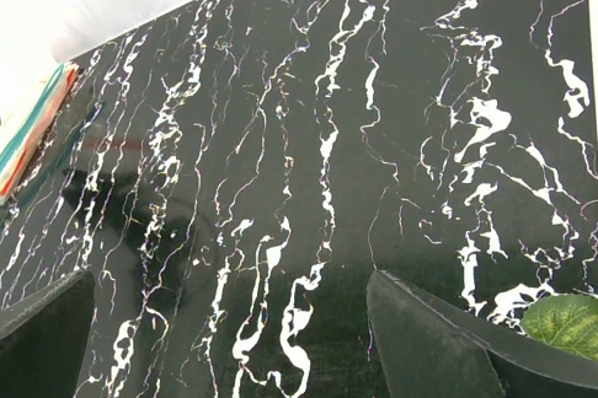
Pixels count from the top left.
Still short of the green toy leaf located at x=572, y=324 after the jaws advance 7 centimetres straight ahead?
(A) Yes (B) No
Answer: (B)
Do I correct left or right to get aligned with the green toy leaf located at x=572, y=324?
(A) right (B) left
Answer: (A)
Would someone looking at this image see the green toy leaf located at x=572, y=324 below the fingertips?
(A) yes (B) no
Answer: (A)
